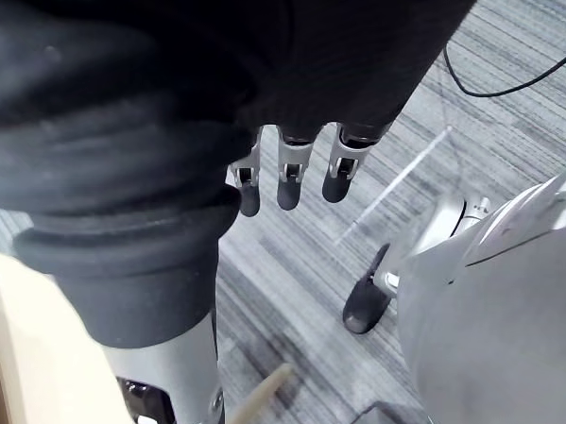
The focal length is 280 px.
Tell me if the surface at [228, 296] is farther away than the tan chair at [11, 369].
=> Yep.
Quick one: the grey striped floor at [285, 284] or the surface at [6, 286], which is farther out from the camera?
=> The grey striped floor at [285, 284].
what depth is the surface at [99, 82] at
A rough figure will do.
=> 38 mm.
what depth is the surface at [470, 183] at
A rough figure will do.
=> 587 mm.
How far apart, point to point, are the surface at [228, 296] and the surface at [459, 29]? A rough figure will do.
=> 765 mm.
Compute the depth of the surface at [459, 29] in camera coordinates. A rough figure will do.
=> 636 mm.
